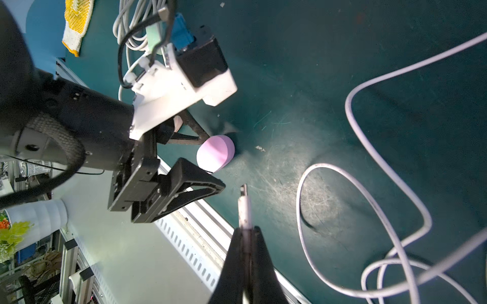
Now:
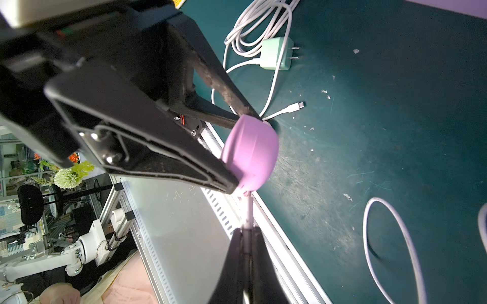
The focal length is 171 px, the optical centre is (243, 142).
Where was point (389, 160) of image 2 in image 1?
[278, 92]
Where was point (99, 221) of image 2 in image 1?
[59, 296]
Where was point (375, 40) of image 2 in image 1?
out of view
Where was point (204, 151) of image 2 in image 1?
moved
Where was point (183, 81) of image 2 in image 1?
moved
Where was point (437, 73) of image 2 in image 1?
out of view
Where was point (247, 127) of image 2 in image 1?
moved
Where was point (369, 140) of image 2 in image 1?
[257, 81]
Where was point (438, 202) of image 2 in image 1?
[329, 114]
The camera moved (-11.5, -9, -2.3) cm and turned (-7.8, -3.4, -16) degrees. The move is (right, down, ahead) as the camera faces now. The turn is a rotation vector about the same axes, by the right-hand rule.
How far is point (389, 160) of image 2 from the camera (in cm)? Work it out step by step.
In image 1: (278, 92)
Lens distortion: small
With the camera's turn undone = (278, 92) rotated by (7.8, 3.4, 16) degrees = (307, 79)
Parallax in x = 307 - 389 = -82 px
Pixels from centre = 307 - 243 = 64 px
Depth = (focal length * move right - pixels from centre * move ahead) / parallax = (171 * (-11.5) - 64 * (-2.3)) / (-82) = (-1966.5 - (-147.2)) / (-82) = -1819.3 / (-82) = 22.2 cm
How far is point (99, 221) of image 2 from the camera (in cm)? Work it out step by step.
In image 1: (59, 296)
Lens distortion: small, but non-square pixels can throw off triangulation
Estimated depth: about 77.6 cm
